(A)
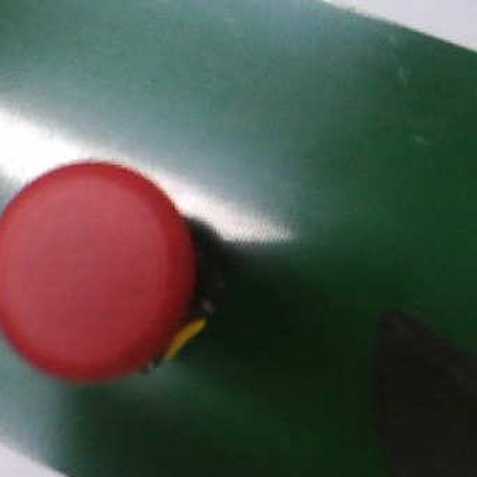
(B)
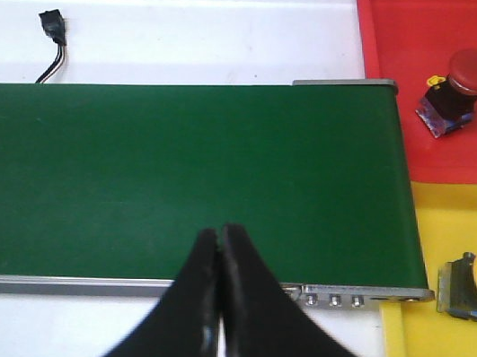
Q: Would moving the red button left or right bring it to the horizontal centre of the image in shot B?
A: Left
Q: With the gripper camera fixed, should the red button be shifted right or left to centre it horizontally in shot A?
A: Right
